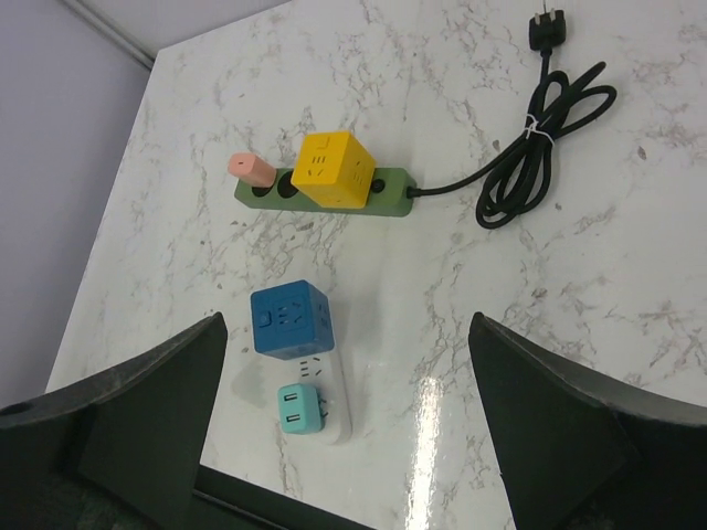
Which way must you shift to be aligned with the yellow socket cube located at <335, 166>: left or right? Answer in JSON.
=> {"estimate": "left"}
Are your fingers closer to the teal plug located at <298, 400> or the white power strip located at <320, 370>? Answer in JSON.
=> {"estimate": "teal plug"}
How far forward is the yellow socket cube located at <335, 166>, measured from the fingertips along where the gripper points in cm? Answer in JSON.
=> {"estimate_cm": 26.7}
